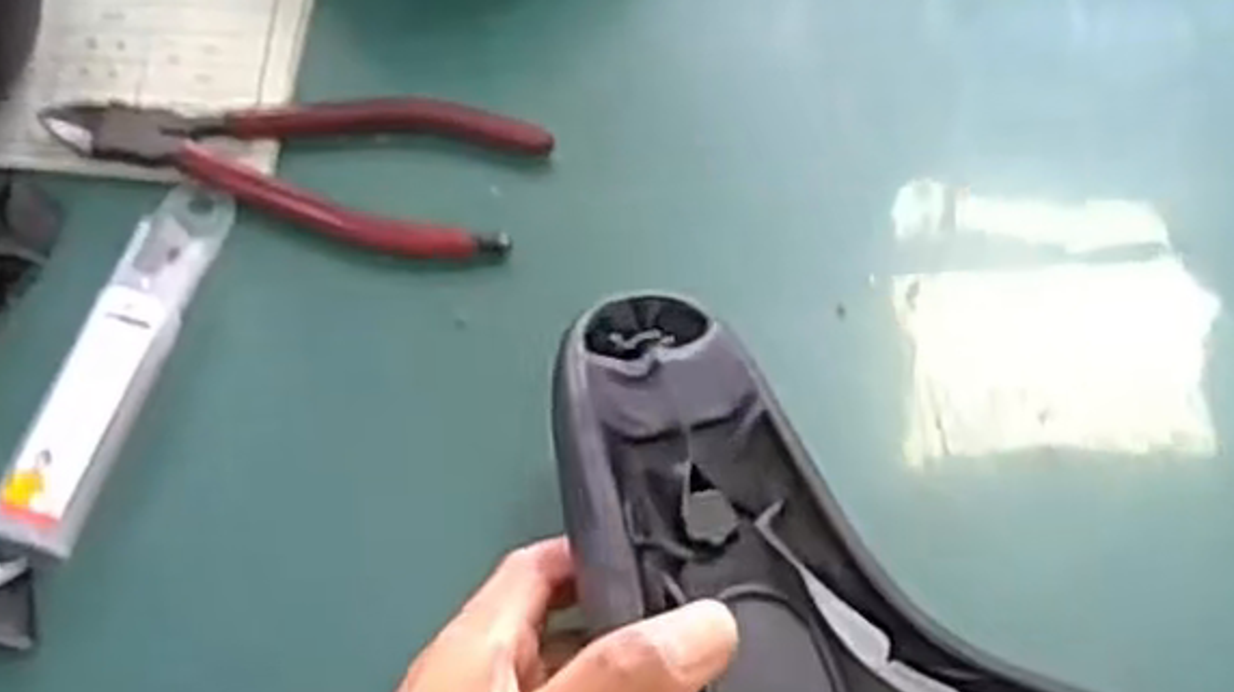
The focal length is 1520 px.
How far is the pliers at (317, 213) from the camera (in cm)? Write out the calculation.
Opposite edges: (47, 132), (552, 135)
Real size across the view ≈ 15.9 cm
Apparent size = √((552 − 47)² + (135 − 132)²) = 505 px
Distance from the camera = focal length × real size / apparent size = 1520 × 15.9 / 505 = 47.9 cm
